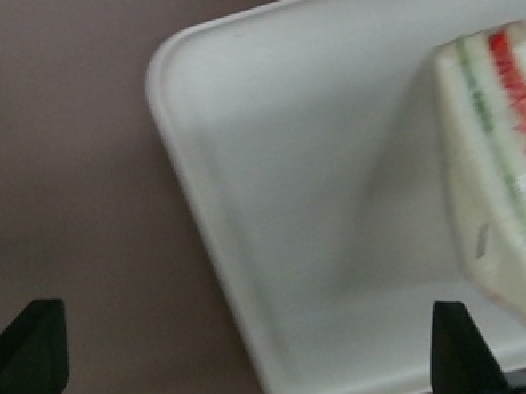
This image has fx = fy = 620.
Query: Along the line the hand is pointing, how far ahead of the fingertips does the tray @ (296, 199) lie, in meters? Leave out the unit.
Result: 0.187
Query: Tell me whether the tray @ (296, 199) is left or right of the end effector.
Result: right
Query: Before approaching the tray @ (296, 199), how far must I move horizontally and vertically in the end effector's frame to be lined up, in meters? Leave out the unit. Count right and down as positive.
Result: 0.011, 0.030
